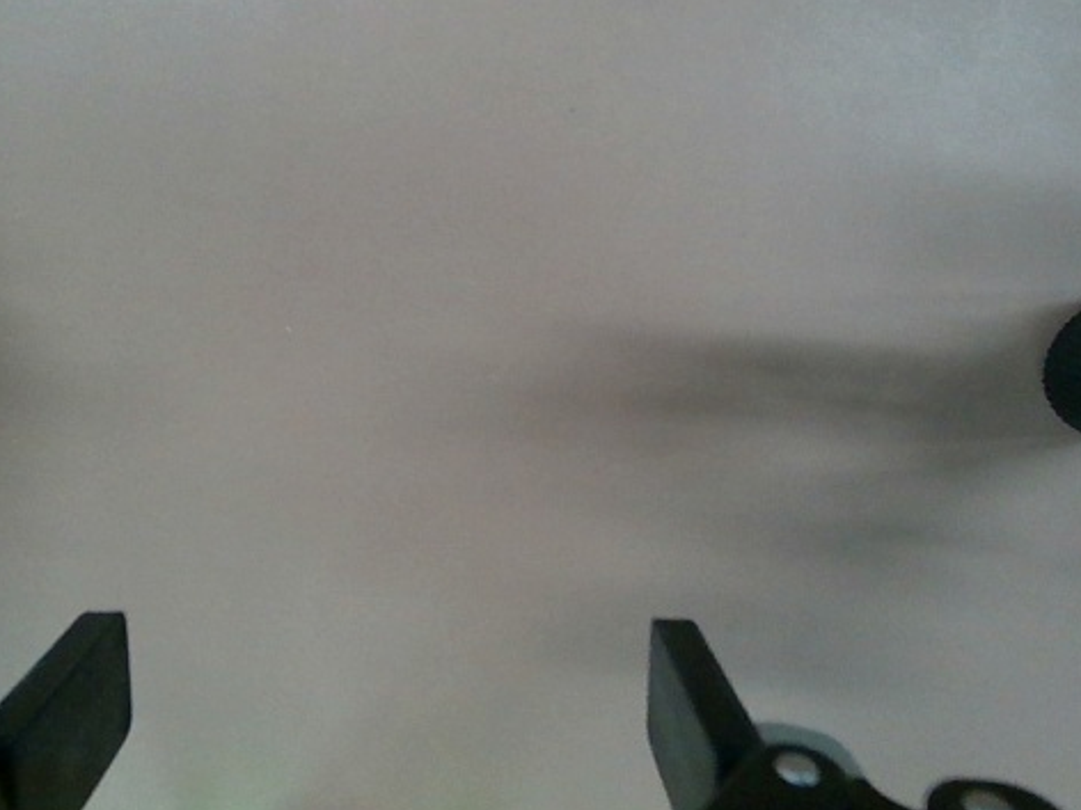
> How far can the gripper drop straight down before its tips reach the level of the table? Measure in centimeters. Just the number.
38.9
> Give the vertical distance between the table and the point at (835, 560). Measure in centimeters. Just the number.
0.0
